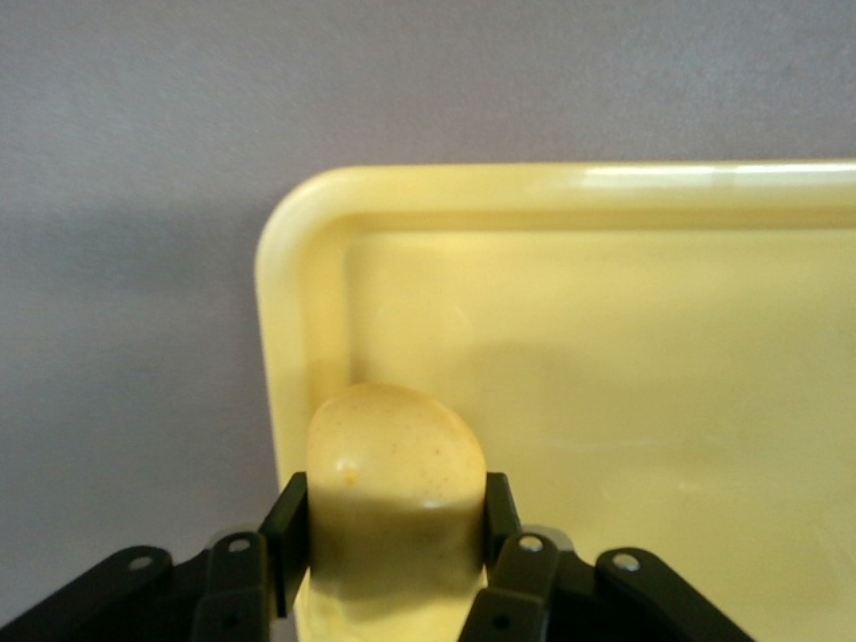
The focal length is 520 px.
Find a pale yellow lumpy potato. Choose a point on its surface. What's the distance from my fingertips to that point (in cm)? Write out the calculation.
Where the fingertips would meet: pixel (399, 522), depth ≈ 16.4 cm
Pale yellow lumpy potato: pixel (396, 471), depth ≈ 12.9 cm
Forward = object depth - fingertip depth = 12.9 - 16.4 = -3.5 cm
Right of the fingertips ≈ 0.2 cm
Down from the fingertips ≈ -2.6 cm
Total distance = √(forward² + right² + down²) = √((-3.5)² + 0.2² + (-2.6)²) = 4.4 cm
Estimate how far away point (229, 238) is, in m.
0.206
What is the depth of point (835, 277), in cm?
19.5
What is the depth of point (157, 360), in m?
0.221
